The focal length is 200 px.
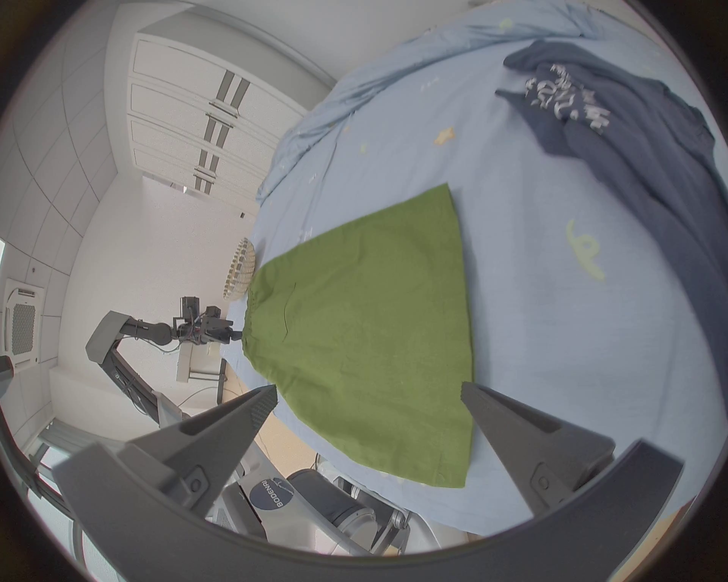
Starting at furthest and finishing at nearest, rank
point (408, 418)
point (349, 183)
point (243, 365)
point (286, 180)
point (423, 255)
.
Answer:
point (286, 180) > point (243, 365) > point (349, 183) > point (423, 255) > point (408, 418)

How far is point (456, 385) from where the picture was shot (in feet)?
0.44

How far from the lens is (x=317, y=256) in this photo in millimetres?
324

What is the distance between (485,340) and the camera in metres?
0.14

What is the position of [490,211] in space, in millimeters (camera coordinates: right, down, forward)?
(119, -75, 158)

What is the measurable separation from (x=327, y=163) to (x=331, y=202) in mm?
207

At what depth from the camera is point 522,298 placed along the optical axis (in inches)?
4.94

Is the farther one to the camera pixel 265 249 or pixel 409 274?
pixel 265 249

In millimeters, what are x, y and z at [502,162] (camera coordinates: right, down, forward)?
(144, -135, 156)

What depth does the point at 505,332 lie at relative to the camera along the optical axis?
12.8 cm

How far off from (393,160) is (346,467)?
44.1cm

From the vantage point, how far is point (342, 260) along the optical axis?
280mm

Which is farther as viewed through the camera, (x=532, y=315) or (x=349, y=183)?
(x=349, y=183)

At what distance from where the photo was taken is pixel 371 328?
21.5 cm

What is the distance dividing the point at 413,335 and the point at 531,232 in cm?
13.7

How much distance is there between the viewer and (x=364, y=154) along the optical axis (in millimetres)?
359

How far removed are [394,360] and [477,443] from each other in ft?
0.34

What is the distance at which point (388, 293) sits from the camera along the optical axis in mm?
213

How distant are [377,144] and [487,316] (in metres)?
0.38

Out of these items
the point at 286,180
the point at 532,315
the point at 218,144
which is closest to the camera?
the point at 532,315

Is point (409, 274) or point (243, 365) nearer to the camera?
point (409, 274)

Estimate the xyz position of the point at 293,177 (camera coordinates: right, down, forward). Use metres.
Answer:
(-0.303, -0.492, 0.747)

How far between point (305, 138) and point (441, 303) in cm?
92.0
